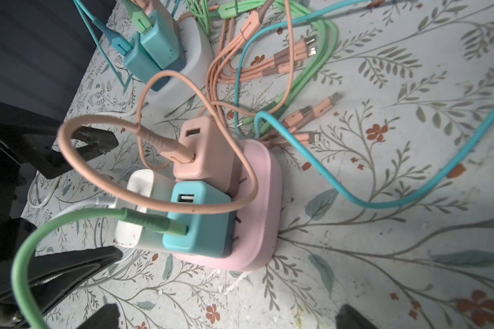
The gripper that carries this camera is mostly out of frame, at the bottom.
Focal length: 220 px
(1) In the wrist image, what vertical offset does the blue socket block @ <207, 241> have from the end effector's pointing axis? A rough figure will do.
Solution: 3 millimetres up
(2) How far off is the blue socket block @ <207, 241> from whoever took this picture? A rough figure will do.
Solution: Around 132 millimetres
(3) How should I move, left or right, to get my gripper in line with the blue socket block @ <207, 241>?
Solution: Left
